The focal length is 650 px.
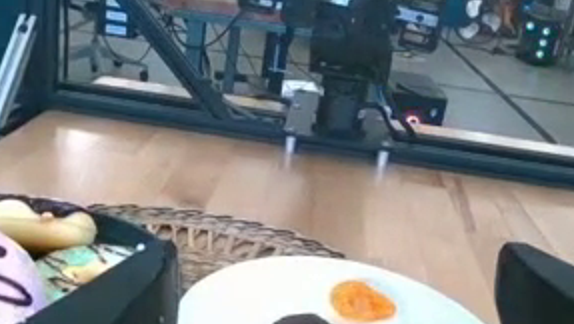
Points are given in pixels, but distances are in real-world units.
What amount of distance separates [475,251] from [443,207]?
9.3cm

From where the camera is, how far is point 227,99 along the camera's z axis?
82.1cm

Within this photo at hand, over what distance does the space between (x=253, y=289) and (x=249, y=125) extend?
368mm

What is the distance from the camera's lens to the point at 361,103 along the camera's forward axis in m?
0.747

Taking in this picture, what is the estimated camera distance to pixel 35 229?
0.374 m

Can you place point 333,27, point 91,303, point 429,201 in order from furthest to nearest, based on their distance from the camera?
point 429,201, point 333,27, point 91,303

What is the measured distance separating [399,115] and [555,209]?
0.661ft

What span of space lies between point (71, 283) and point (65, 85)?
1.584 feet

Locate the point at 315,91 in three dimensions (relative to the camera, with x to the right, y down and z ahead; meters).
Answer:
(0.033, -0.084, 0.781)

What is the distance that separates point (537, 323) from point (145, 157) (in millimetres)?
609

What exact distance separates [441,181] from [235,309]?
392 millimetres

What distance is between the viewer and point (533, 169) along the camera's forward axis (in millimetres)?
765

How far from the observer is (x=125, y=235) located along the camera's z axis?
1.414 feet

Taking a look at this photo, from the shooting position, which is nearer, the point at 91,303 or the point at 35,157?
the point at 91,303

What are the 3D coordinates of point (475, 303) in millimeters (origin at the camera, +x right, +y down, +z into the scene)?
(141, 106, 490)

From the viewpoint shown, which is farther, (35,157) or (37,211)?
(35,157)

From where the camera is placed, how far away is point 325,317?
39.2 cm

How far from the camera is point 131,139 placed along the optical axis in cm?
71.3

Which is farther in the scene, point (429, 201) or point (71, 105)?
point (71, 105)

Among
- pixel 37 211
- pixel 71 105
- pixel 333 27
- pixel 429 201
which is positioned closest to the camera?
pixel 37 211

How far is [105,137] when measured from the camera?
70.8 centimetres

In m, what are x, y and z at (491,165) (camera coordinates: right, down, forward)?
(0.238, 0.004, 0.767)

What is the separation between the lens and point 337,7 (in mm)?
581
